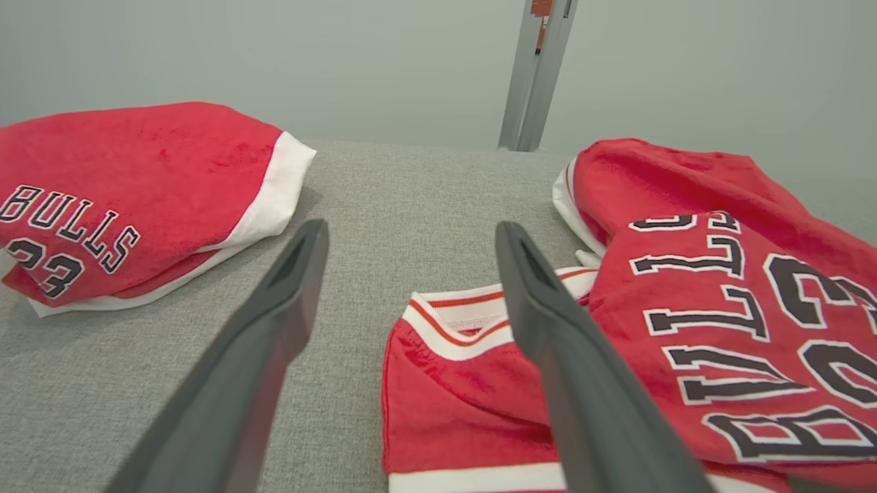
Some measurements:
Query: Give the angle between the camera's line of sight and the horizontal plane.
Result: 41 deg
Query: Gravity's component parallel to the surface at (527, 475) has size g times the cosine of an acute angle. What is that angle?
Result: 66 deg
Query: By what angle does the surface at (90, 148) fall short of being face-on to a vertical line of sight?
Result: 24 deg
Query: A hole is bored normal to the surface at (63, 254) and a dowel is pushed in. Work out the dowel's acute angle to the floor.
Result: 6 deg
